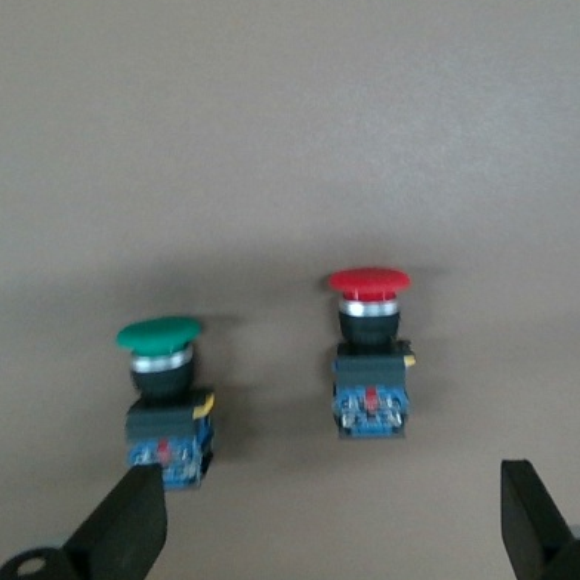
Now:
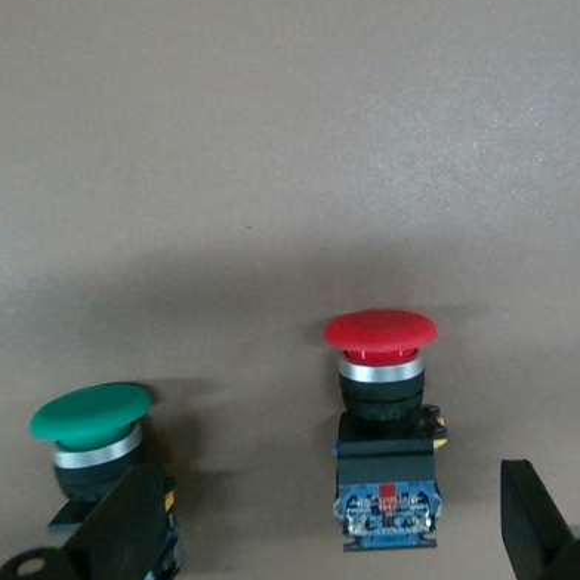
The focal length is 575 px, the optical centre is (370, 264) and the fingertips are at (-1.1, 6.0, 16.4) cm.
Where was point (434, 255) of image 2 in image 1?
[411, 230]
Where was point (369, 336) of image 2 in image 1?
[360, 282]
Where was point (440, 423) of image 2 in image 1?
[411, 350]
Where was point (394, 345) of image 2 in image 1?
[379, 289]
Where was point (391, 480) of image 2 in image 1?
[373, 386]
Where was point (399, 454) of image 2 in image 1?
[380, 369]
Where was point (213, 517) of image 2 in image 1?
[241, 417]
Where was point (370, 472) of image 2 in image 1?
[359, 382]
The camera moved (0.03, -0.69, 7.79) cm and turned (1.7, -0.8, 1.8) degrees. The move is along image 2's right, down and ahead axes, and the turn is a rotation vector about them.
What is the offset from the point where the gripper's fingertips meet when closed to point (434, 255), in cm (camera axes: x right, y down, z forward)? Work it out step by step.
Same point in image 1: (411, 230)
Lens distortion: small
Without the rotation = (411, 230) rotated by (-1.7, 0.8, -1.8) degrees = (418, 246)
Parallax in x = 418 - 434 = -16 px
Pixels from centre = 418 - 370 = 48 px
Depth = (focal length * move right - pixels from centre * move ahead) / parallax = (575 * 0.03 - 48 * 7.79) / (-16) = (17.25 - 373.92) / (-16) = -356.67 / (-16) = 22.3 cm
Right of the camera = (x - centre x) * depth / focal length = (434 - 370) * 22.3 / 575 = 2.5 cm
Down from the camera = (y - centre y) * depth / focal length = (255 - 264) * 22.3 / 575 = -0.3 cm
Offset = (right, down, depth) - fingertips = (2.5, -0.3, 22.3) - (-1.1, 6.0, 16.4) = (3.6, -6.3, 5.9) cm
Between the fingers? no
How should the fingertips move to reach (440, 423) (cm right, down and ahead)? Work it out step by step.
Same point in image 1: (411, 350)
Lens distortion: small
Without the rotation = (411, 350) rotated by (-1.7, 0.8, -1.8) degrees = (422, 366)
Parallax in y = 366 - 423 = -57 px
Pixels from centre = 366 - 264 = 102 px
Depth = (focal length * move down - pixels from centre * move ahead) / parallax = (575 * (-0.69) - 102 * 7.79) / (-57) = (-396.75 - 794.58) / (-57) = -1191.33 / (-57) = 20.9 cm
Right of the camera = (x - centre x) * depth / focal length = (440 - 370) * 20.9 / 575 = 2.5 cm
Down from the camera = (y - centre y) * depth / focal length = (423 - 264) * 20.9 / 575 = 5.8 cm
Offset = (right, down, depth) - fingertips = (2.5, 5.8, 20.9) - (-1.1, 6.0, 16.4) = (3.6, -0.2, 4.5) cm
Between the fingers? no
